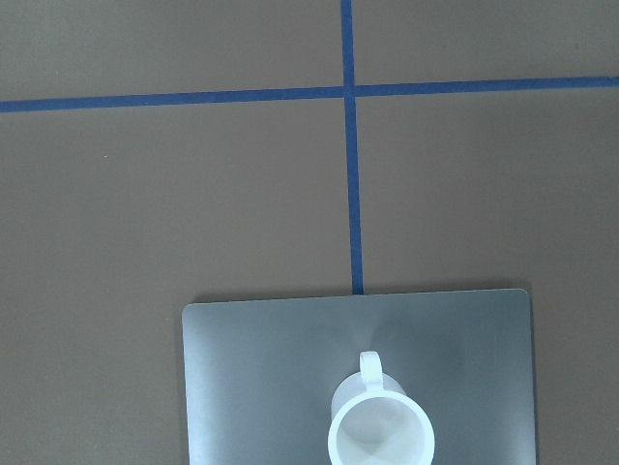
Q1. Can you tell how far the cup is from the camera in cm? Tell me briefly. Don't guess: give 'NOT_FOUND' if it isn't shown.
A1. Approximately 37.8 cm.

